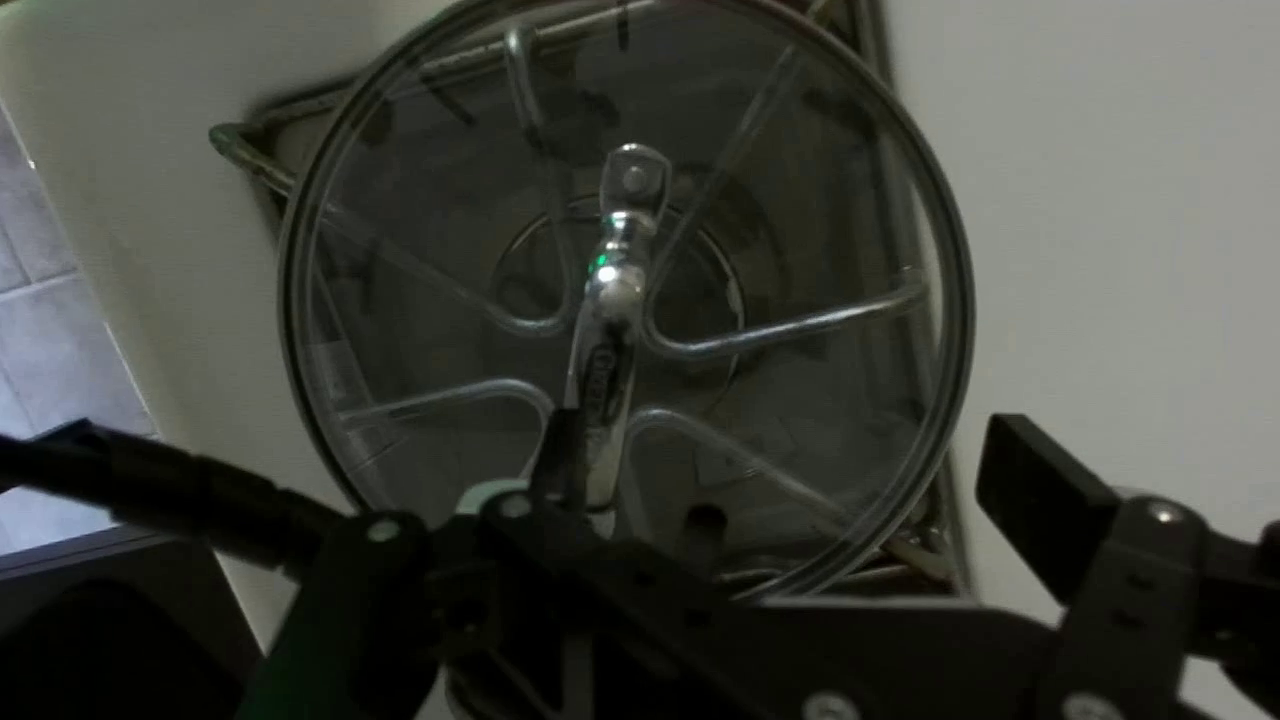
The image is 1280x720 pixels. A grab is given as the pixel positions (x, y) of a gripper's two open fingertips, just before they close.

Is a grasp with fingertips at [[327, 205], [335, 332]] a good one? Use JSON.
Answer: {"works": false, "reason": "too_narrow"}

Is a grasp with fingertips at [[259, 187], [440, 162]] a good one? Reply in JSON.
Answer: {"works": true}

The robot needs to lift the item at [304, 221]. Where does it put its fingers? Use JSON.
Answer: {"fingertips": [[268, 271], [394, 270]]}

